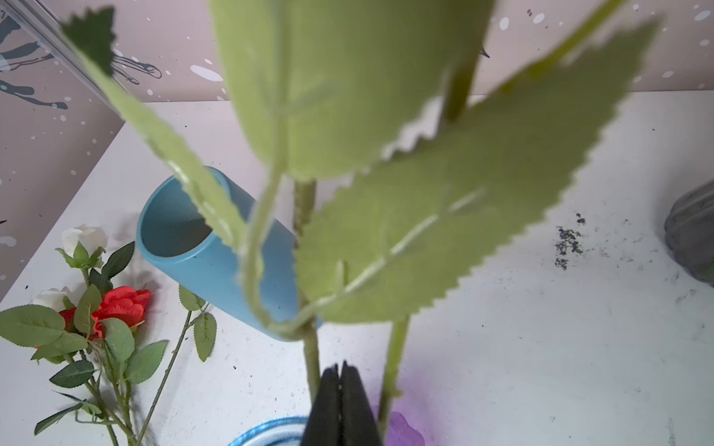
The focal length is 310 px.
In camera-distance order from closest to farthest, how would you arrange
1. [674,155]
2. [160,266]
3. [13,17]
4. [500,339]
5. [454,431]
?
[160,266] → [454,431] → [500,339] → [674,155] → [13,17]

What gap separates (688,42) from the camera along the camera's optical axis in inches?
14.60

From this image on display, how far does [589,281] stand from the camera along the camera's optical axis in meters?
0.331

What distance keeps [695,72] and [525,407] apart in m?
0.436

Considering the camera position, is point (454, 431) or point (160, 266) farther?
point (454, 431)

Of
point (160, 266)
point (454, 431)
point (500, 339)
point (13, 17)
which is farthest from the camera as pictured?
point (13, 17)

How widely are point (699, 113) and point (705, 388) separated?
0.296 metres

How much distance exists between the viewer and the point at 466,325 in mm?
337

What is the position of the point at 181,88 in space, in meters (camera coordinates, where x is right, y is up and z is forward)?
(-0.376, 0.271, 0.626)

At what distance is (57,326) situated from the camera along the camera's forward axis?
36.4 centimetres

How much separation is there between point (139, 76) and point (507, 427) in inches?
32.69

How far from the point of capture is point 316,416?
7.4cm

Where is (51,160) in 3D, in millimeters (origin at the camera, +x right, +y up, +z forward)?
(-624, 119, 589)

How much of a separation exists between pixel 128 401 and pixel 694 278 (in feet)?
2.036

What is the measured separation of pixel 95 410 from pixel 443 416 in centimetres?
39.6

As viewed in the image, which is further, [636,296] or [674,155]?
[674,155]

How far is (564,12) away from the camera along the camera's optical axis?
0.373 meters

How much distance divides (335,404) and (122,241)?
0.569m

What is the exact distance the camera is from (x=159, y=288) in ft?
1.431

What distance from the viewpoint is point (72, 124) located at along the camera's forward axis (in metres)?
0.614

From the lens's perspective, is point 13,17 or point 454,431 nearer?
point 454,431

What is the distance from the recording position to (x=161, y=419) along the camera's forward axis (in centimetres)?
35.9

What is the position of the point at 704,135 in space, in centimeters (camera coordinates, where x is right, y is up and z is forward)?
(39.8, 9.5, 37.1)
